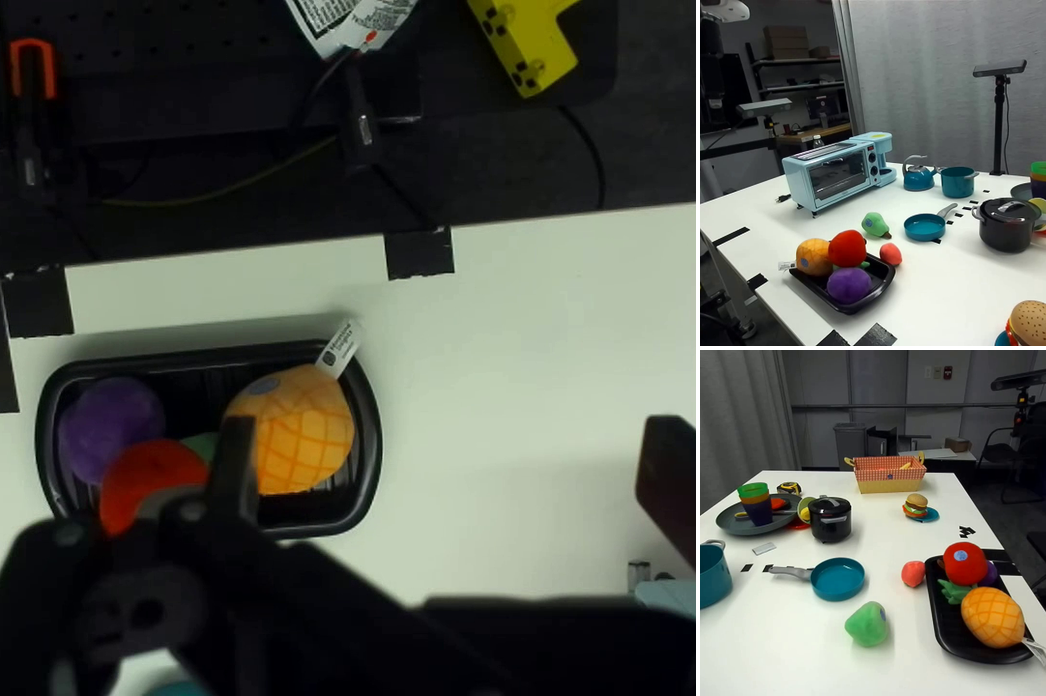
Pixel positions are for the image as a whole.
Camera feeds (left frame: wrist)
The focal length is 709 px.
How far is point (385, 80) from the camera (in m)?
0.501
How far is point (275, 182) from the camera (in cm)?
129.4
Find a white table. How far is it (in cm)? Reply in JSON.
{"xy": [507, 349], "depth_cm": 54.3}
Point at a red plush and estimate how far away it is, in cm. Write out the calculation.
Pixel: (150, 468)
Edge pixels: (99, 505), (194, 450)
Apparent size = √((194 − 99)² + (505 − 450)²) = 110 px
True size ≈ 7.1 cm
Distance = focal length × true size ÷ apparent size = 709 × 7.1 ÷ 110 = 45.8 cm
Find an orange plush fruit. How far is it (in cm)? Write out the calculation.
Pixel: (304, 436)
Edge pixels: (269, 375), (321, 481)
Apparent size = √((321 − 269)² + (481 − 375)²) = 118 px
True size ≈ 8.1 cm
Distance = focal length × true size ÷ apparent size = 709 × 8.1 ÷ 118 = 48.7 cm
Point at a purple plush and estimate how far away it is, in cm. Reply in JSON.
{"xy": [111, 426], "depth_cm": 48.9}
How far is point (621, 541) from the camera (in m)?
0.577
